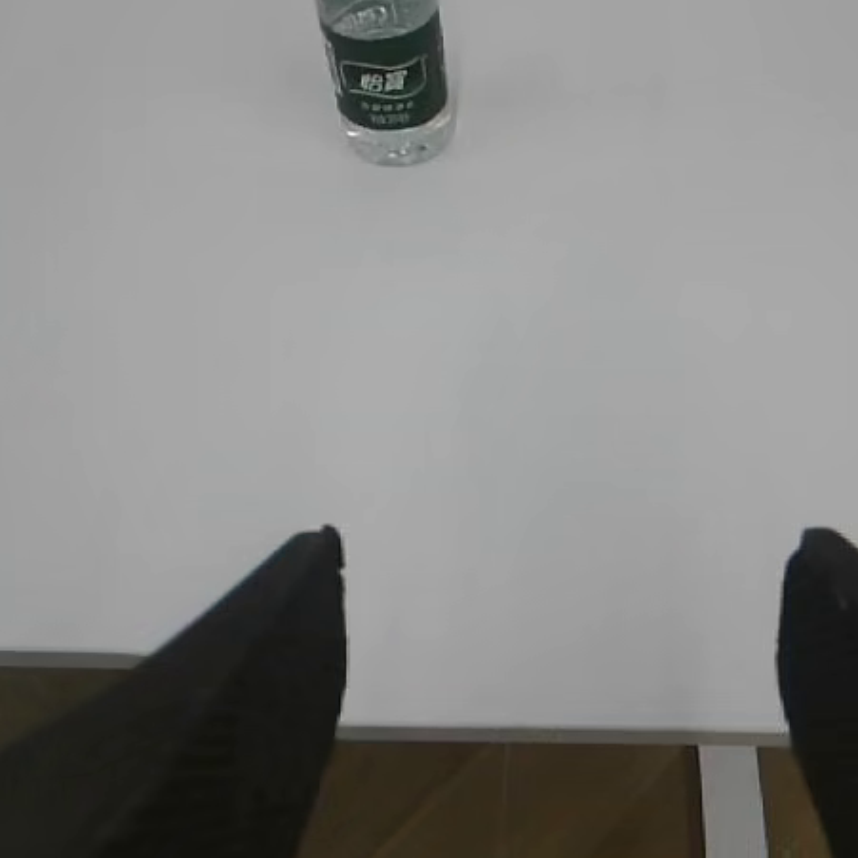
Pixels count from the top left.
Q: How far forward must the end effector still travel before its fingertips draw even with the bottle at x=379, y=6, in cm? Just the number.
A: 38.1
Q: How far is the bottle at x=379, y=6 from the tool's pointing line, up or down, in the wrist camera image, in cm?
A: 4.5 up
Q: I need to line up with the bottle at x=379, y=6. How far sideways, in cm?
A: 7.8 left
